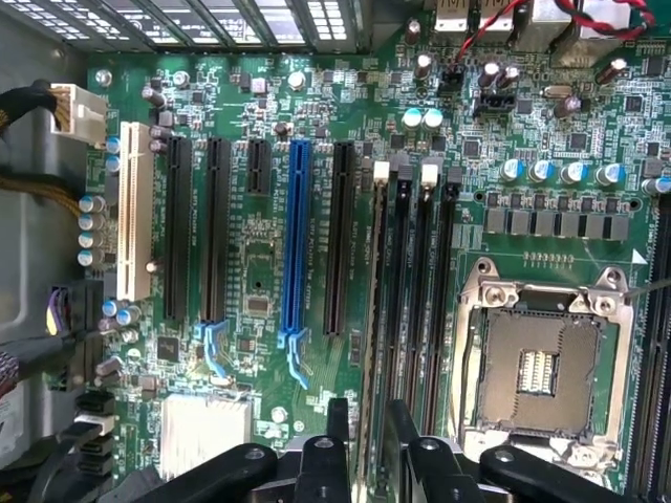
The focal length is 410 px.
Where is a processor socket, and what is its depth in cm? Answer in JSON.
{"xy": [535, 367], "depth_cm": 19.1}
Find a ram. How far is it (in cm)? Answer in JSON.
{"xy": [376, 305], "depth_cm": 19.7}
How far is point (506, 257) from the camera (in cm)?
19.0
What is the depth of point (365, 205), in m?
0.197
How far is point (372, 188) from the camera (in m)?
0.196
